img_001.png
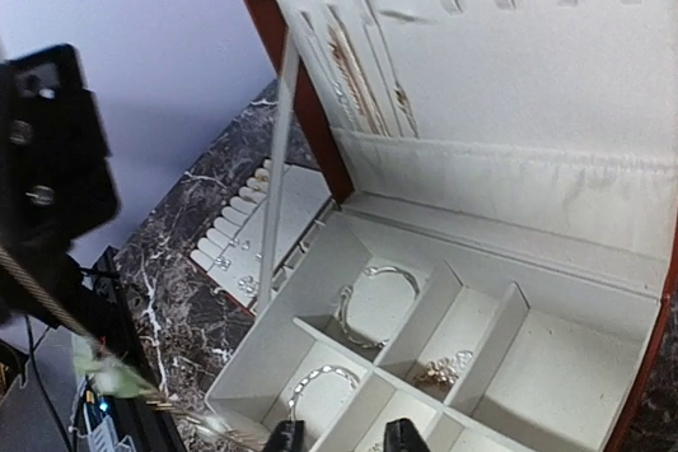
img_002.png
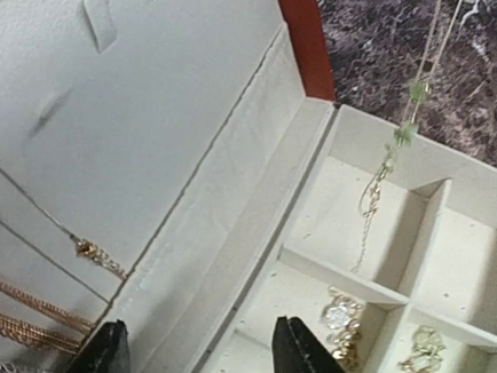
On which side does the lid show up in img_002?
left
